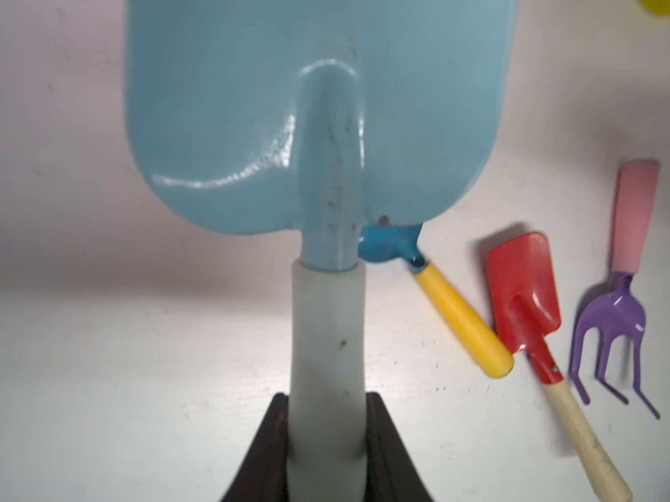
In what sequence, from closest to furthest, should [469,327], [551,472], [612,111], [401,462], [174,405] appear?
[401,462], [174,405], [469,327], [551,472], [612,111]

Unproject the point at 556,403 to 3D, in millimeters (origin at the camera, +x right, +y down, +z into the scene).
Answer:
(183, 118, 240)

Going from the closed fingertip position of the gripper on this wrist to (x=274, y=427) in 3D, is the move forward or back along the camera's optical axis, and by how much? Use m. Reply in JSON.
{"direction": "back", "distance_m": 0.019}

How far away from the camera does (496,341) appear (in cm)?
22.4

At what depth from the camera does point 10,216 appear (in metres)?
0.171

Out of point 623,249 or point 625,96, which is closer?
point 623,249

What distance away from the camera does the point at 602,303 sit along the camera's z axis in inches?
10.45

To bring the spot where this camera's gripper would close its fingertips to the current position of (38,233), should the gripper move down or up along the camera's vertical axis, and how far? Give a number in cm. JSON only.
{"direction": "up", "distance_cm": 5.9}

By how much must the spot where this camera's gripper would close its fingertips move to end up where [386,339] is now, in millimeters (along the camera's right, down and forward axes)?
(42, 17, 129)

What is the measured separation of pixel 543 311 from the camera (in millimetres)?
252

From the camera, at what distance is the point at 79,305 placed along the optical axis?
0.585ft

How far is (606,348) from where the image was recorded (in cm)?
27.1

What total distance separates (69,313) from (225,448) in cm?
13.1

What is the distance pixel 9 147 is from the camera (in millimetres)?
171

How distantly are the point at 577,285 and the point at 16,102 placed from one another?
1.495 feet

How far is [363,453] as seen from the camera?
70 millimetres

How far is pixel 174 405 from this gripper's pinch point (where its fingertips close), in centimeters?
15.0

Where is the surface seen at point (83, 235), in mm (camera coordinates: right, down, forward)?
(-163, -9, 180)

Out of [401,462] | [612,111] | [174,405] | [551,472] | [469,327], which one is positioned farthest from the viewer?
[612,111]

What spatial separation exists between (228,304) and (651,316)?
403 millimetres

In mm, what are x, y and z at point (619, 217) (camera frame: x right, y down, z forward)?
(271, -30, 274)

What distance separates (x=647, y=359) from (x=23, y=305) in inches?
20.46

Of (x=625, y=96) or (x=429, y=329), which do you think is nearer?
(x=429, y=329)

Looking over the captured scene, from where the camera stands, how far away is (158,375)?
188 millimetres

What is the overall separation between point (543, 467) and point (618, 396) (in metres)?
0.101

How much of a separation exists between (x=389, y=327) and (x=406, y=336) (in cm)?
1.7

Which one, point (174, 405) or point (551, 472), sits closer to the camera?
point (174, 405)
